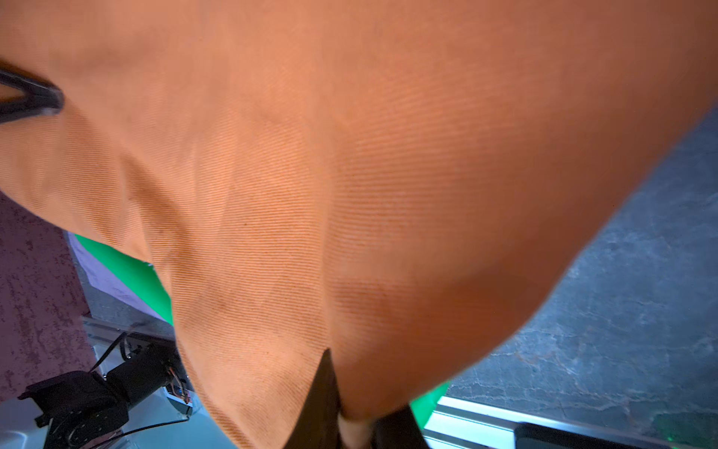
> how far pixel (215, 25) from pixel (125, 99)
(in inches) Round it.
Looks like 3 in.
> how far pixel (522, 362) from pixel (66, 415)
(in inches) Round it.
Looks like 20 in.
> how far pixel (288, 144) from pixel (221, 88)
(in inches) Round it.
Looks like 2 in.
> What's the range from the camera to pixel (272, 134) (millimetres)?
That's 112 mm.
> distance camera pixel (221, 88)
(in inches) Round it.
Close to 5 in.
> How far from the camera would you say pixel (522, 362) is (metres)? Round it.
Its depth is about 0.19 m.
